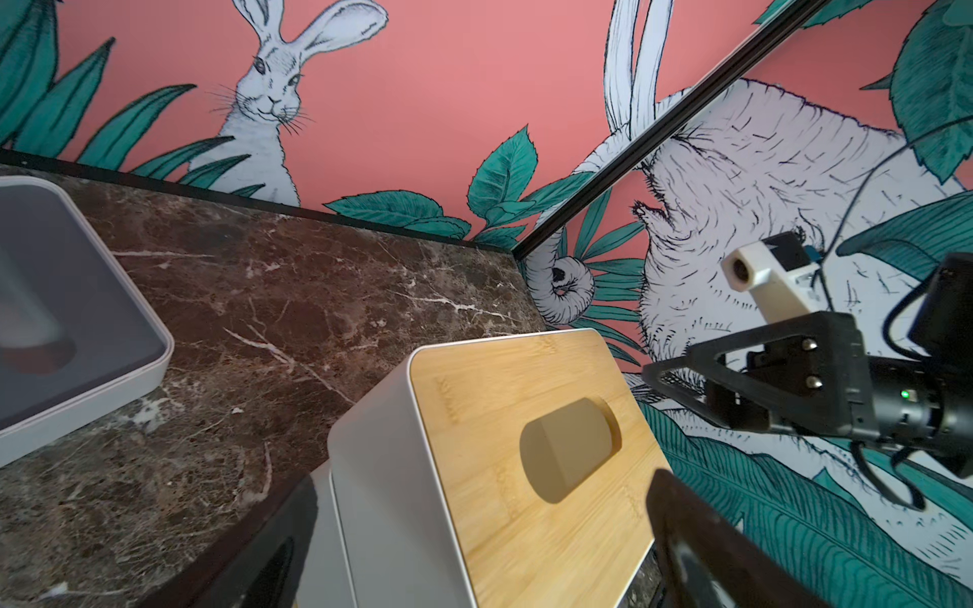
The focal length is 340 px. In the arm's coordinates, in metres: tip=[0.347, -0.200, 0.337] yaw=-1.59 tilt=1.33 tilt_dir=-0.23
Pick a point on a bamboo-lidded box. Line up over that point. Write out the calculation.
Bamboo-lidded box: pixel (498, 457)
Going straight down, the gripper lands at: (215, 599)
Offset right in the image ≈ 0.039 m
Offset up in the image ≈ 0.028 m
Image right, in the arm's axes = (cos(yaw), sin(yaw)) = (cos(-1.59), sin(-1.59)) = (-0.019, -1.000)
Image up, in the arm's axes = (-sin(yaw), cos(yaw)) = (1.000, -0.019)
Move = offset right * image right + offset up * image up = 0.039 * (-0.019, -1.000) + 0.028 * (1.000, -0.019) = (0.027, -0.040) m
Target = tip + move = (0.347, -0.200) + (0.027, -0.040) = (0.374, -0.240) m
Distance to move = sqrt(0.027^2 + (-0.040)^2) = 0.048 m
Lined up to begin with (within 0.02 m)? 0.048 >= 0.02, so no
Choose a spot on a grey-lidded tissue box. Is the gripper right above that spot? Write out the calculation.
Grey-lidded tissue box: pixel (86, 340)
Going straight down, the gripper lands at: (215, 599)
Offset right in the image ≈ -0.159 m
Offset up in the image ≈ 0.126 m
Image right, in the arm's axes = (cos(yaw), sin(yaw)) = (cos(-1.59), sin(-1.59)) = (-0.019, -1.000)
Image up, in the arm's axes = (-sin(yaw), cos(yaw)) = (1.000, -0.019)
Move = offset right * image right + offset up * image up = -0.159 * (-0.019, -1.000) + 0.126 * (1.000, -0.019) = (0.129, 0.157) m
Target = tip + move = (0.347, -0.200) + (0.129, 0.157) = (0.476, -0.043) m
Distance to move = sqrt(0.129^2 + 0.157^2) = 0.203 m
Lined up (within 0.02 m)? 0.203 >= 0.02, so no
